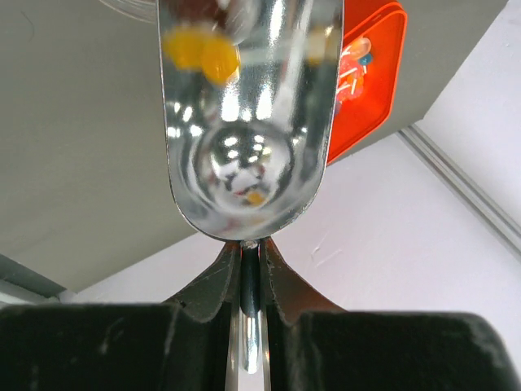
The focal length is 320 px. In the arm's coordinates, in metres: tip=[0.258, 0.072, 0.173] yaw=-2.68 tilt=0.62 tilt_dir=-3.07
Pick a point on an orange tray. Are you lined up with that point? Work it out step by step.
Orange tray: pixel (378, 90)
Spot straight below the gripper: (119, 46)
Error right in the image ≈ 0.252 m
Error up in the image ≈ -0.131 m
Image right, in the arm's axes = (cos(yaw), sin(yaw)) = (cos(-2.68), sin(-2.68)) = (-0.895, -0.445)
Image up, in the arm's axes = (-sin(yaw), cos(yaw)) = (0.445, -0.895)
Move = error right * image right + error up * image up = 0.252 * (-0.895, -0.445) + (-0.131) * (0.445, -0.895) = (-0.284, 0.005) m
Target = tip + move = (0.258, 0.072) + (-0.284, 0.005) = (-0.026, 0.077) m
Distance to move = sqrt((-0.284)^2 + 0.005^2) = 0.284 m
Lined up (within 0.02 m)? 0.284 >= 0.02, so no
